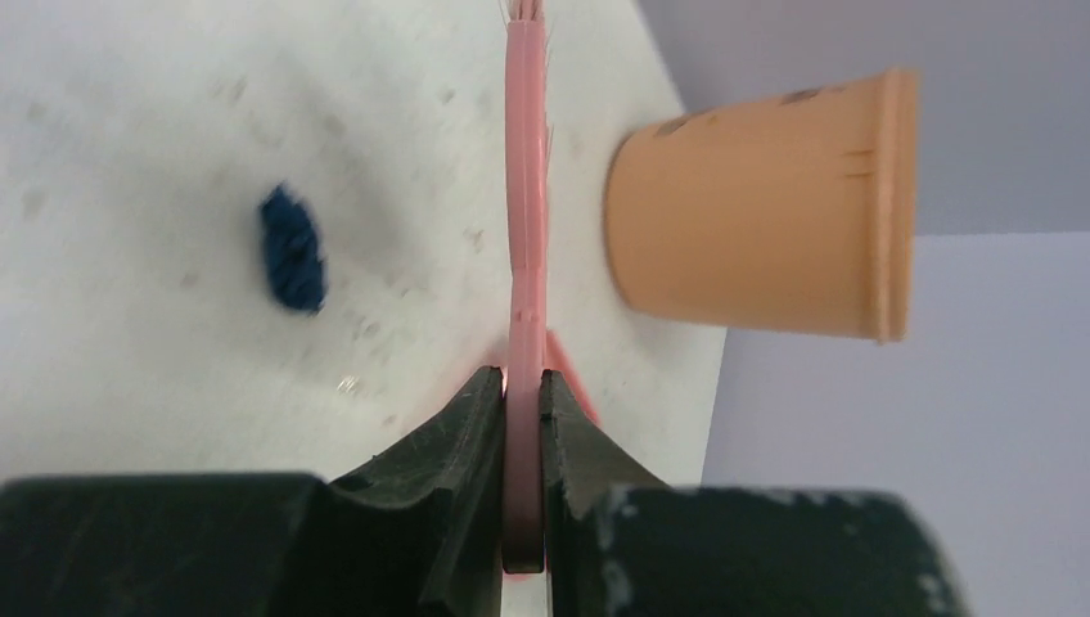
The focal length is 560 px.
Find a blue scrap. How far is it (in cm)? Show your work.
Pixel: (293, 260)
Opposite edges: (281, 185), (301, 310)
Apparent span = sqrt((301 - 281)^2 + (310 - 185)^2) = 127 px
Physical span: about 6.0 cm
Distance = focal length * physical span / apparent span = 560 * 6.0 / 127 = 26.5 cm
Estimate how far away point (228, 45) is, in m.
0.246
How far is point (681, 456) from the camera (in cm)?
73.9
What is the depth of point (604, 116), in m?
0.532
